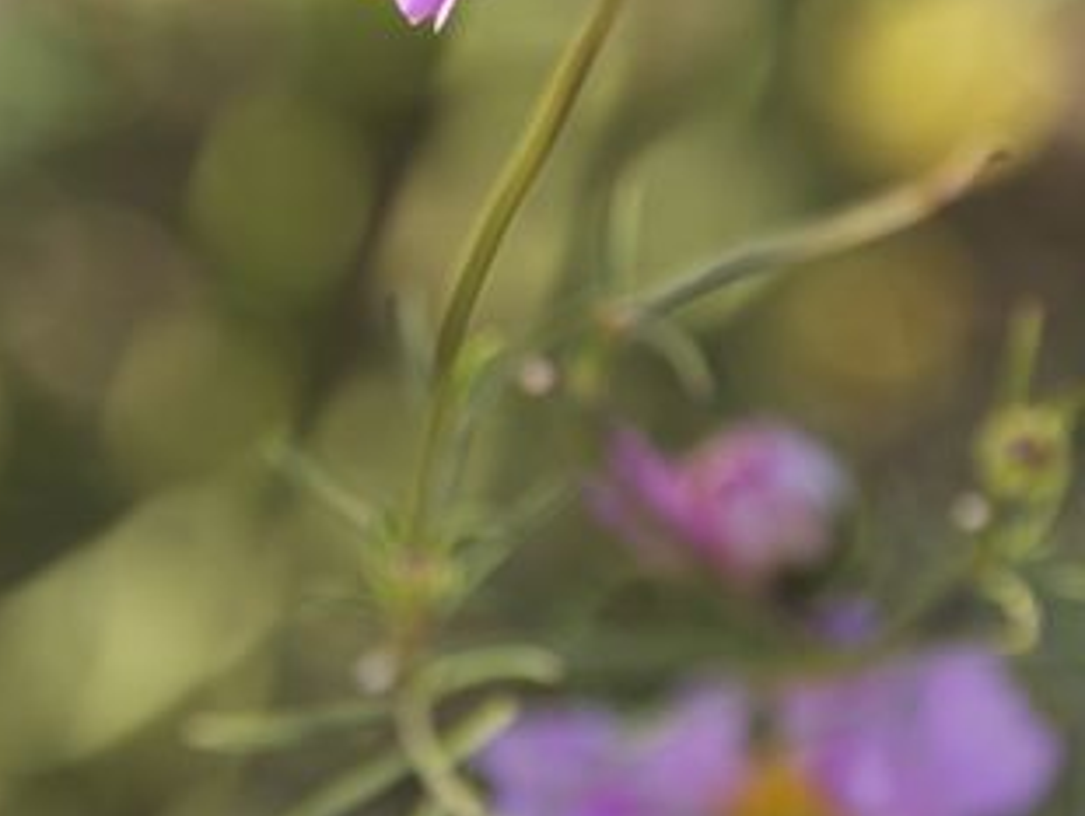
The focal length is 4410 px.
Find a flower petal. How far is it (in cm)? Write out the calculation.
Position in the image: (929, 744)
Edge pixels: (789, 726), (1058, 758)
Apparent size = √((1058 - 789)² + (758 - 726)²) = 271 px
Real size ≈ 3.2 cm
Distance = focal length × real size / apparent size = 4410 × 3.2 / 271 = 52.1 cm
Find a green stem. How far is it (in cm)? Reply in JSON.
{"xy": [502, 218], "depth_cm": 41.0}
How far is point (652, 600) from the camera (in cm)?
50.3
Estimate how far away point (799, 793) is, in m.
0.529
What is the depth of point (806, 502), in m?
0.478
